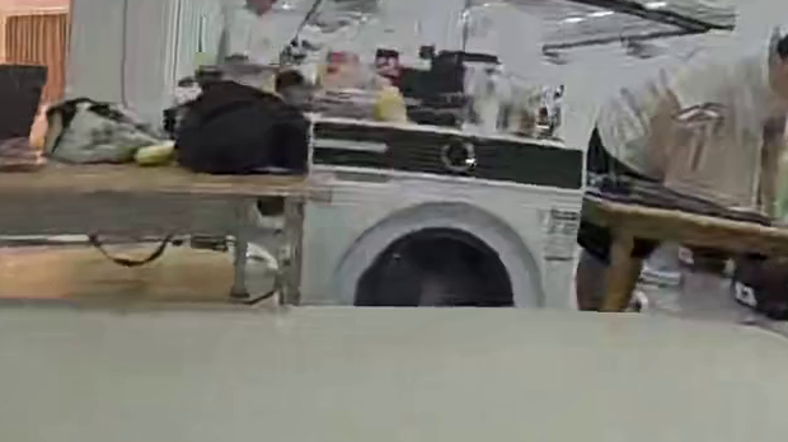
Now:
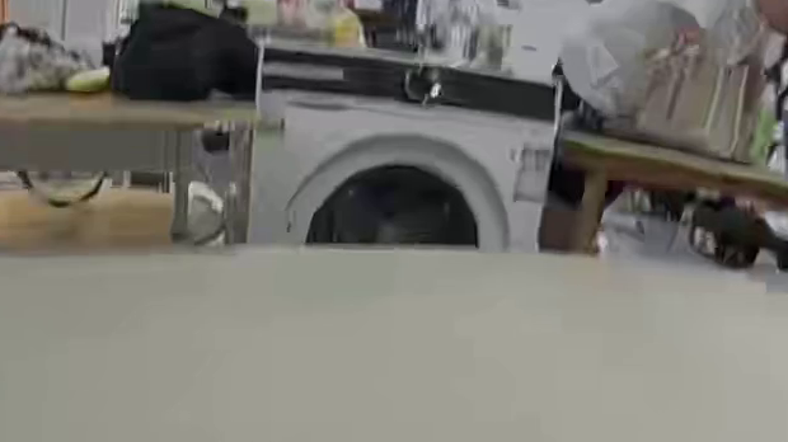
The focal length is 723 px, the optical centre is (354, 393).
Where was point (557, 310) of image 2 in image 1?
[570, 360]
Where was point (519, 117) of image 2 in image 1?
[547, 184]
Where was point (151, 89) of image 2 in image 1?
[211, 161]
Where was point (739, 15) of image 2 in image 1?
[754, 84]
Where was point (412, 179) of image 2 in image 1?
[452, 241]
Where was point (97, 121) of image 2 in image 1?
[161, 188]
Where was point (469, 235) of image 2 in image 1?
[505, 292]
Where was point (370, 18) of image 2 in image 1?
[415, 82]
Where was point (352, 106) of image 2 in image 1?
[395, 176]
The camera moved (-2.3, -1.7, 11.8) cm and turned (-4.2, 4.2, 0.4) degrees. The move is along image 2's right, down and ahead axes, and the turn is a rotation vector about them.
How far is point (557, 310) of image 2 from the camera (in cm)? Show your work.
Same point in image 1: (570, 360)
Lens distortion: small
Corrected for the turn = (570, 360) rotated by (4.2, -4.2, -0.4) degrees = (514, 306)
Parallax in x = 514 - 557 = -43 px
Pixels from centre = 514 - 354 = 160 px
Depth = (focal length · move right - pixels from centre · move ahead) / parallax = (723 · (-2.3) - 160 · 11.8) / (-43) = (-1662.9 - 1888) / (-43) = -3550.9 / (-43) = 82.6 cm
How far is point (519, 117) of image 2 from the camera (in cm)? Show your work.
Same point in image 1: (547, 184)
Lens distortion: too large to triangulate
Depth by eye ≈ 129.1 cm
